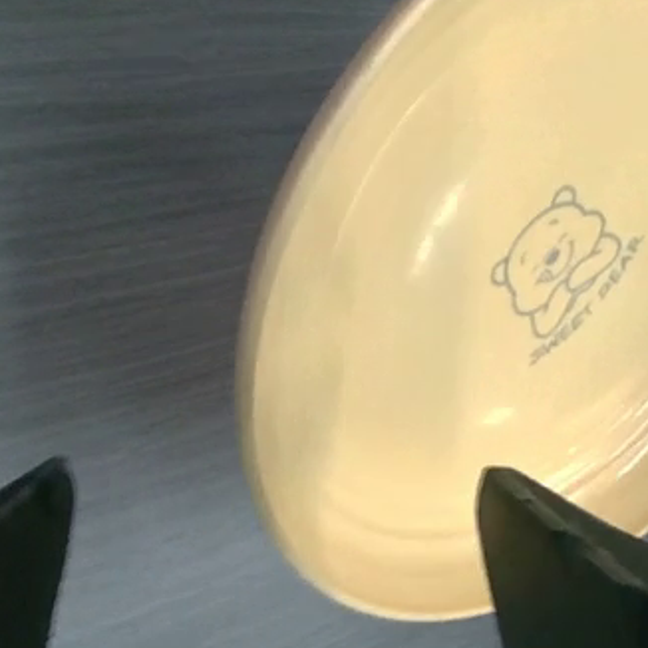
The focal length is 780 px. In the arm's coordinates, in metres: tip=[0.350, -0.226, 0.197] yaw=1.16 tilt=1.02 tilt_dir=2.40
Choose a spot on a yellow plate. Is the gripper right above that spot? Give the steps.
Yellow plate: at (637, 98)
Where the gripper would land: (256, 472)
Offset right in the image ≈ 0.090 m
Offset up in the image ≈ 0.088 m
Image right, in the arm's axes = (cos(yaw), sin(yaw)) = (cos(1.16), sin(1.16)) = (0.399, 0.917)
Image up, in the arm's axes = (-sin(yaw), cos(yaw)) = (-0.917, 0.399)
Move = offset right × image right + offset up × image up = 0.090 × (0.399, 0.917) + 0.088 × (-0.917, 0.399) = (-0.045, 0.118) m
New position = tip + move = (0.350, -0.226) + (-0.045, 0.118) = (0.305, -0.108) m
Distance to move = √((-0.045)² + 0.118²) = 0.126 m
Lined up (within 0.02 m)? 0.126 ≥ 0.02, so no
